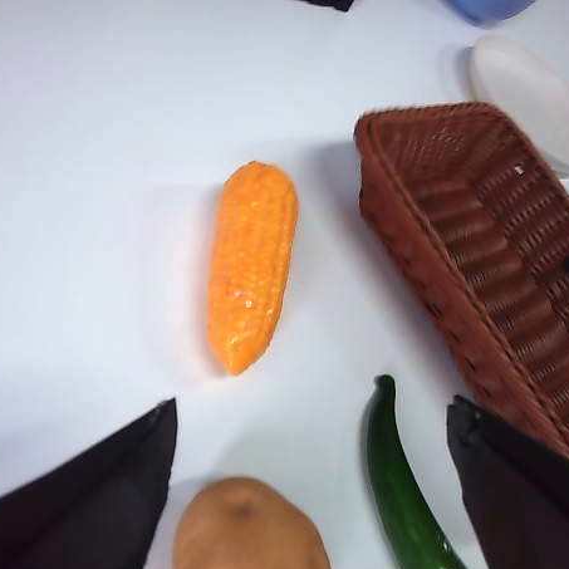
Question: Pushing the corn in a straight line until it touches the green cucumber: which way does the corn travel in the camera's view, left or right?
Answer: right

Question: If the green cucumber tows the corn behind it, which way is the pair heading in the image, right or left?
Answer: right

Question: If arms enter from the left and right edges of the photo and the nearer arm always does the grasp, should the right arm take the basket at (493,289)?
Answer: yes

